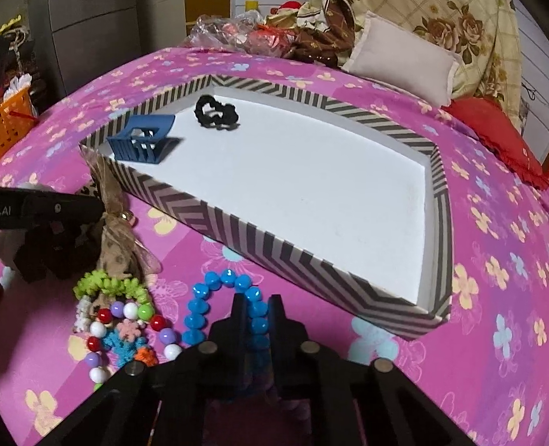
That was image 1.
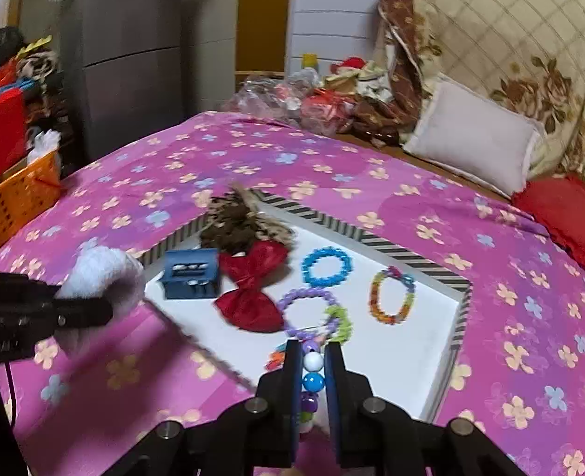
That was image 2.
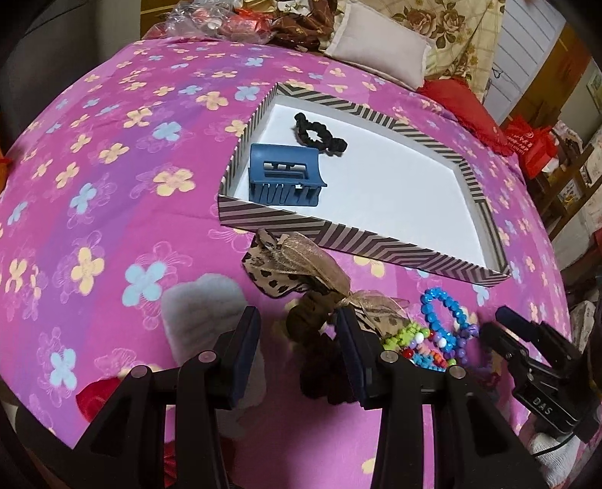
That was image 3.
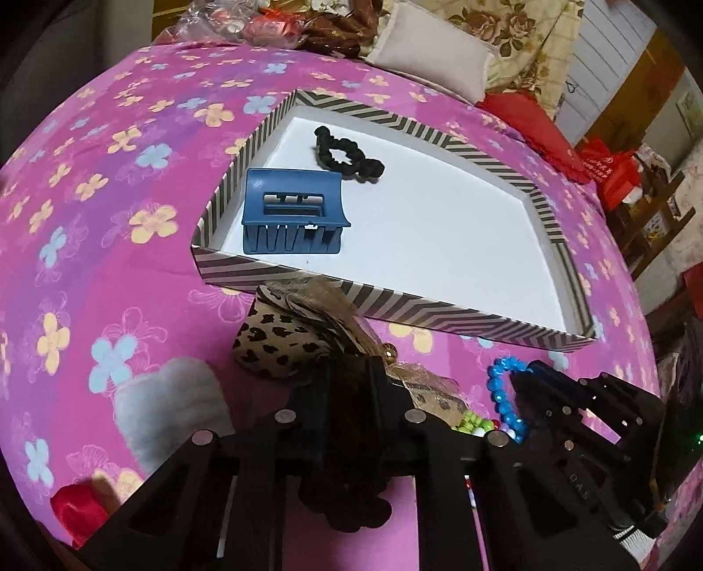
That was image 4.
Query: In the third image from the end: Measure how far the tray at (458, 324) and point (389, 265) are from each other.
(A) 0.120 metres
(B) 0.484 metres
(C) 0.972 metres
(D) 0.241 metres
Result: (A)
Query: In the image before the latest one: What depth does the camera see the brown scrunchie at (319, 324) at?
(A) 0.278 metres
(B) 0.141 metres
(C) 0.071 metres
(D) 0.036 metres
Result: (B)
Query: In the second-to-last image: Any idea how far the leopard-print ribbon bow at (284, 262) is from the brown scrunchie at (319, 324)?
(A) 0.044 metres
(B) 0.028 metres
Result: (A)
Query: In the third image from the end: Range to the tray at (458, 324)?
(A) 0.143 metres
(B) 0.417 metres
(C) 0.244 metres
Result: (C)
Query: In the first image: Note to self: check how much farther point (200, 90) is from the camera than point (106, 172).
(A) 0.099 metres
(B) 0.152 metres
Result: (B)
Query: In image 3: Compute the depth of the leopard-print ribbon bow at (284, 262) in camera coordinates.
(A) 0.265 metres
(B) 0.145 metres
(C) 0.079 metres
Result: (B)
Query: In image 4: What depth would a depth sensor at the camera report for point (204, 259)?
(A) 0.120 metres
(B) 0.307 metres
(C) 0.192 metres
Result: (A)
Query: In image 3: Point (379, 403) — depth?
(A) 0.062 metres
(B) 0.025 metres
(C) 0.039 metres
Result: (A)
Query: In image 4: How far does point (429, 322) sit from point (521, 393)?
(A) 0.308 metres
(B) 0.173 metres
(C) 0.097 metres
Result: (C)
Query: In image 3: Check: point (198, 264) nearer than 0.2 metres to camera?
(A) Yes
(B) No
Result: (A)
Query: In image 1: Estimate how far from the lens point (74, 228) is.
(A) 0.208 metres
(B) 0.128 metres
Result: (B)
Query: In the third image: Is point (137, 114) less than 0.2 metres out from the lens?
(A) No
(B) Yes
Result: (A)
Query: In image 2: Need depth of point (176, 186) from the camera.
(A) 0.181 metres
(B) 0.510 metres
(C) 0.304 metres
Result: (B)
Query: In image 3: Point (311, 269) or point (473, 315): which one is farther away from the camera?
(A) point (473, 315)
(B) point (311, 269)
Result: (A)
